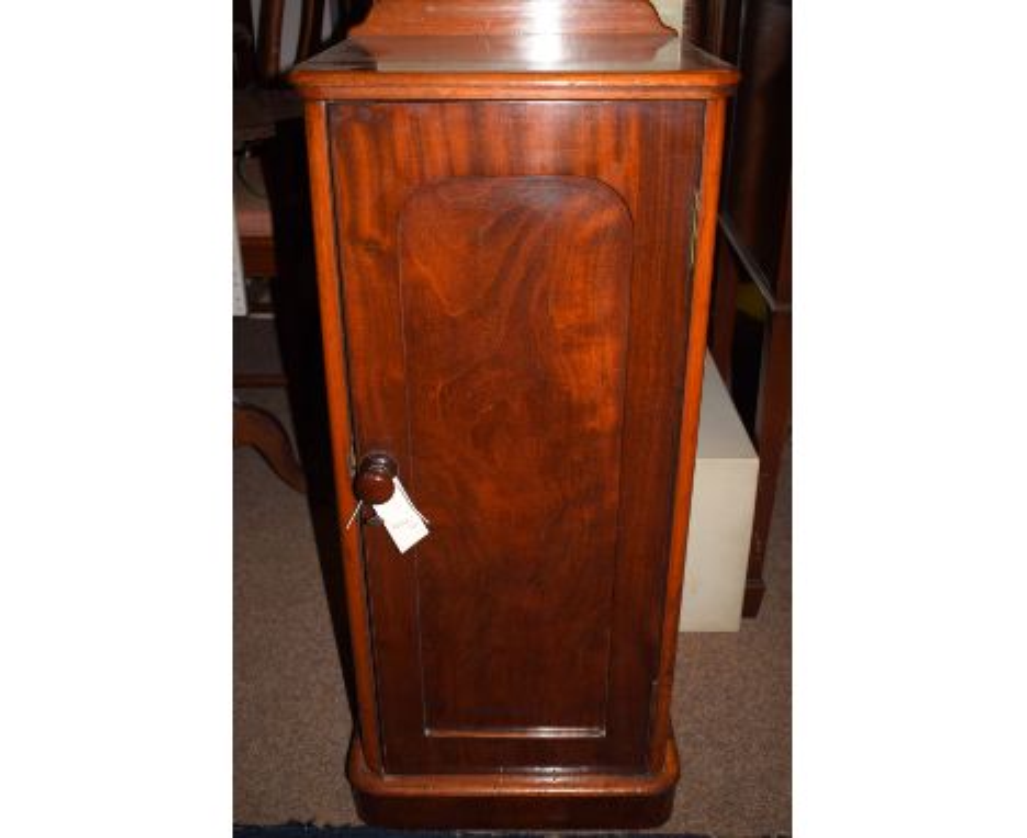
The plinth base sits 1.41 metres from the camera.
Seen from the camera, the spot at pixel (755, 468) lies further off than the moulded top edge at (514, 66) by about 0.55 metres.
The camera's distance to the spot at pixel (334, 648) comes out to 1.77 metres.
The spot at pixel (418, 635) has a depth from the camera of 1.32 metres.
